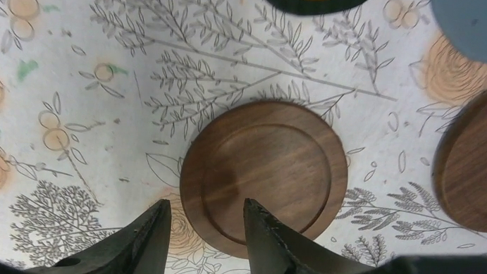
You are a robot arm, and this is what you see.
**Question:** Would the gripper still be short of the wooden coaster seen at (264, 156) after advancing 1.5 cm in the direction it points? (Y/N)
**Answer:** Y

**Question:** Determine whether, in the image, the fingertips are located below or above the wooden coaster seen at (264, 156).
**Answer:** below

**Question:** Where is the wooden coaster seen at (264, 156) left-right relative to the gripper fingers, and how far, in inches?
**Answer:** right 1.2 in

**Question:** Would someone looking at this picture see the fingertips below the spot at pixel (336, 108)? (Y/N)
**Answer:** Y

